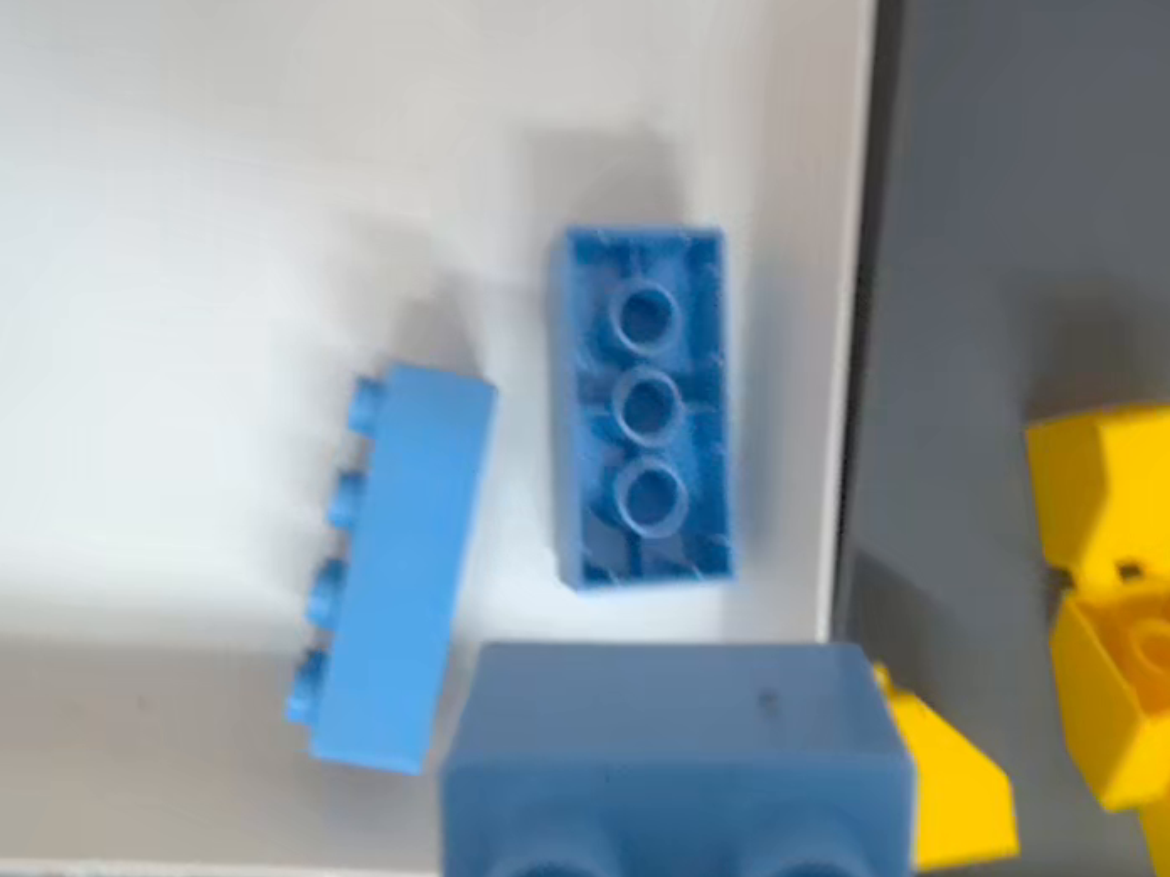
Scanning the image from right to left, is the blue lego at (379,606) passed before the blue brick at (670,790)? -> no
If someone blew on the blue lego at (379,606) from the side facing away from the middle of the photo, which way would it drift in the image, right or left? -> right
